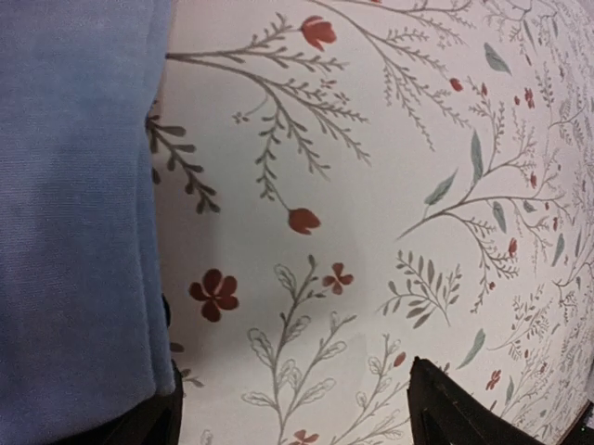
**How far apart are point column 204, row 145 and the blue cloth at column 74, row 213 in real space, point to point?
1. 22 millimetres
2. 46 millimetres
3. 98 millimetres
4. 10 millimetres**
2

**I want to know how far point column 393, row 47 is from point column 211, row 341.
1. 621 millimetres
2. 68 millimetres
3. 297 millimetres
4. 142 millimetres**
4

**Could you work out the distance between point column 322, row 55 and point column 359, row 419?
1. 159 millimetres
2. 252 millimetres**
1

